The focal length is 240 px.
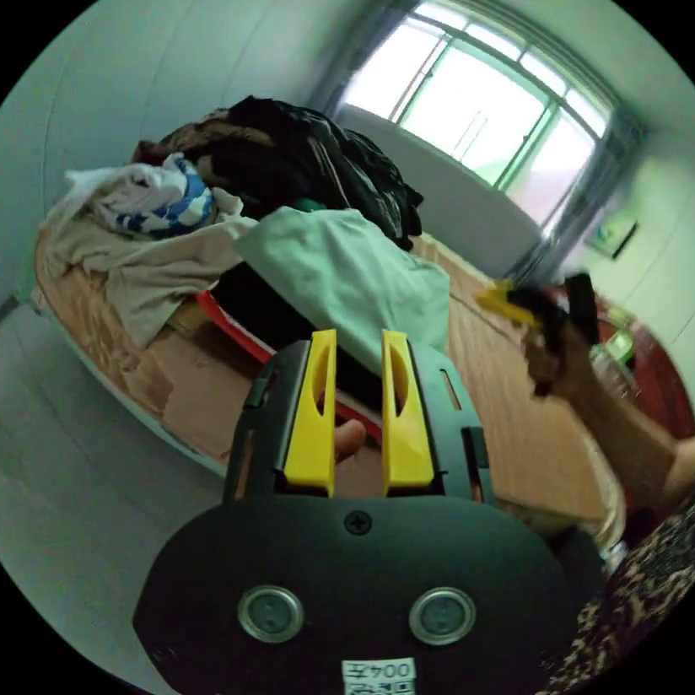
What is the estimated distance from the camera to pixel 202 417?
32.0cm

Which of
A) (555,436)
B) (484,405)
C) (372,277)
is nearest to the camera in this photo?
(372,277)

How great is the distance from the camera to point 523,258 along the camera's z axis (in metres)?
2.436

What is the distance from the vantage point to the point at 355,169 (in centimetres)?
75.9

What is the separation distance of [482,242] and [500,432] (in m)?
2.808

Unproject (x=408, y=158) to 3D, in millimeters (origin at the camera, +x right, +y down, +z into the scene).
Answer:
(705, -2243, 2221)

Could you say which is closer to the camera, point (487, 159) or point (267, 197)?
point (267, 197)

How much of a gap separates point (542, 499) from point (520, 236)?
3092 millimetres

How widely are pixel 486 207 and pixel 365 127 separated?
178.0 cm

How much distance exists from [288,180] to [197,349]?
22.71 inches

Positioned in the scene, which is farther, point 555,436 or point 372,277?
point 555,436

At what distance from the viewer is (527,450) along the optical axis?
1.819ft

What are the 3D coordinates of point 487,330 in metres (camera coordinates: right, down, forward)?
(0.679, -0.081, 1.035)

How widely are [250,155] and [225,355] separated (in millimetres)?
650

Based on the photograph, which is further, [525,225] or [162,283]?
[525,225]

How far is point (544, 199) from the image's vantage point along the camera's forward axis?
199.3cm

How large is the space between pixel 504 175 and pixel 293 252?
3.322 metres

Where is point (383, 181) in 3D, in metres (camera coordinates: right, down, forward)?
(0.154, -0.740, 0.901)

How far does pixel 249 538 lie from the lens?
0.043 meters

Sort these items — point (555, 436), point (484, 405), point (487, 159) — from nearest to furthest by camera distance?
point (484, 405) → point (555, 436) → point (487, 159)

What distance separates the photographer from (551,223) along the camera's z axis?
81.70 inches

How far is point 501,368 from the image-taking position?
2.775 ft

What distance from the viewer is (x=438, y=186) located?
2.316m
